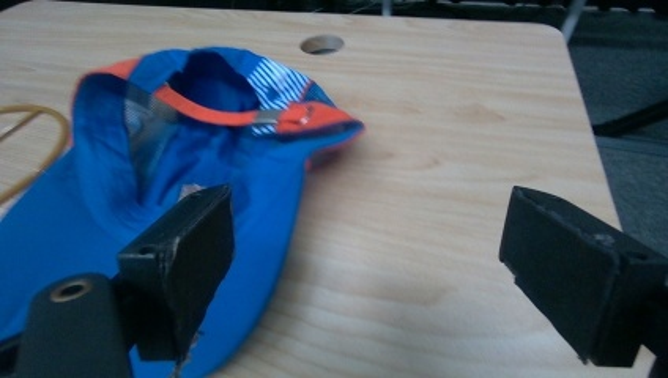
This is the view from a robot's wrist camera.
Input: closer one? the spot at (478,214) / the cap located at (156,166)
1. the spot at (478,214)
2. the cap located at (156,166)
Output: 1. the spot at (478,214)
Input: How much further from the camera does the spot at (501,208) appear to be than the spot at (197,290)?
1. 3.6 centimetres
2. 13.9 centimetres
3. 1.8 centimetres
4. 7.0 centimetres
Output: 2. 13.9 centimetres
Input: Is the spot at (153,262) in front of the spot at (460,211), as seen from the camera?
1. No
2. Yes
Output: 2. Yes
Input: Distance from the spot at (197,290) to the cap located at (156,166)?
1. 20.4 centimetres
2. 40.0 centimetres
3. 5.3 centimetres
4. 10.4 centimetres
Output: 1. 20.4 centimetres
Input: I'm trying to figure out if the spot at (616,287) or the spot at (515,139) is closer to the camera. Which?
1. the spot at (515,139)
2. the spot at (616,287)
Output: 2. the spot at (616,287)
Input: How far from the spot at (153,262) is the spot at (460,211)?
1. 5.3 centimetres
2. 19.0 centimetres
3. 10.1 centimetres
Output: 2. 19.0 centimetres
